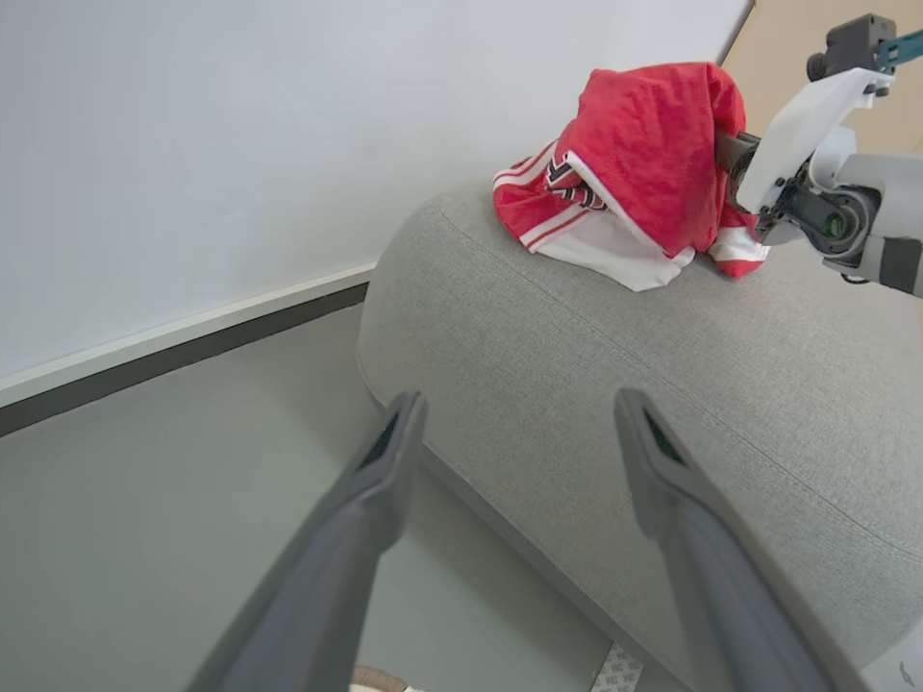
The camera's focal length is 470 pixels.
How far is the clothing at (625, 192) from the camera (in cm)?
37.3
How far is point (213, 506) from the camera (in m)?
0.49
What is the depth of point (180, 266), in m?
0.51
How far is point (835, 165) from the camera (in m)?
0.30
